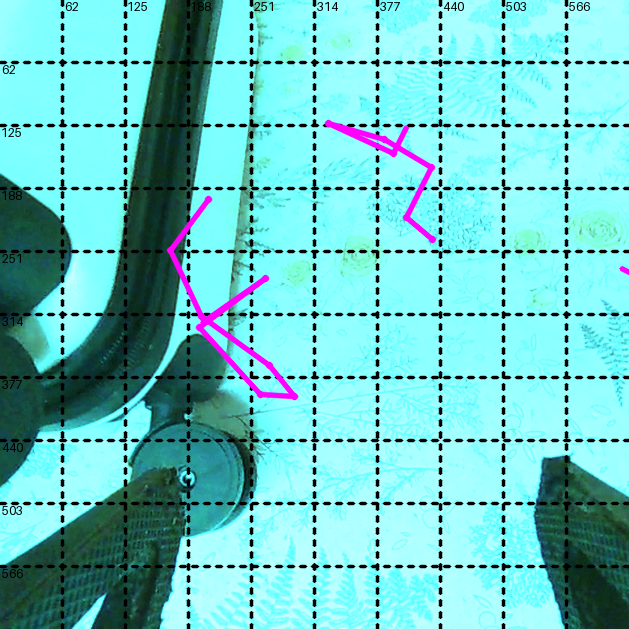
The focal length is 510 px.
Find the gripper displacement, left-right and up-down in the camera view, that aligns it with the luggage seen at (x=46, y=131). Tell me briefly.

Shift 4.5 inches to the left and 1.9 inches up.

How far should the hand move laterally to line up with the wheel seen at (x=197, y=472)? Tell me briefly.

Estimate: 3.2 inches to the left.

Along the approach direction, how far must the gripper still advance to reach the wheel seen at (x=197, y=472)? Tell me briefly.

4.9 inches or so.

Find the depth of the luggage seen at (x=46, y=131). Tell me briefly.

About 7.4 inches.

